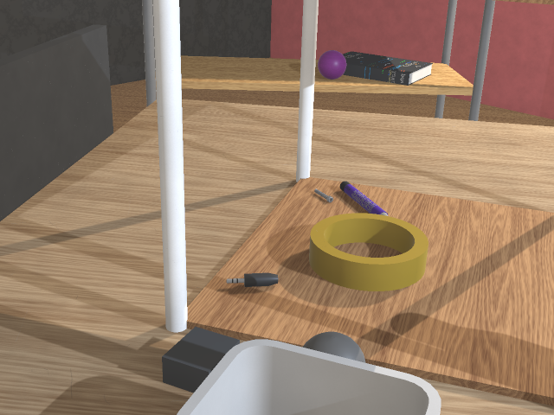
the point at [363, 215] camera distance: 620 mm
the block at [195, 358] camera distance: 436 mm
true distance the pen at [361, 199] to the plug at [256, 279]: 194 mm
